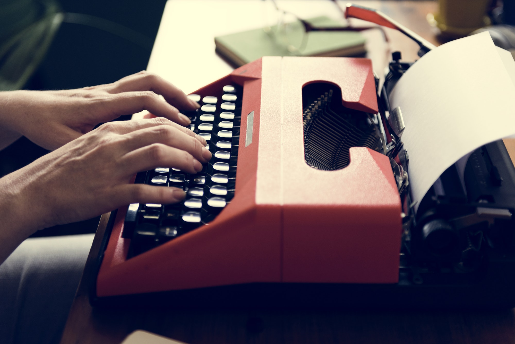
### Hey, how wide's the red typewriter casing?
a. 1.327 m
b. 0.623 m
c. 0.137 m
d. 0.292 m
d

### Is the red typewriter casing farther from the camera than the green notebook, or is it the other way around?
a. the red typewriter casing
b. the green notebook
b

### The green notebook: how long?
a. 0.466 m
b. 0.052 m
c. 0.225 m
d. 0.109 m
c

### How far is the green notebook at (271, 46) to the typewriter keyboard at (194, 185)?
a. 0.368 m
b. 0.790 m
a

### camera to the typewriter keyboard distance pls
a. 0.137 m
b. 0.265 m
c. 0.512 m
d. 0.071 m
c

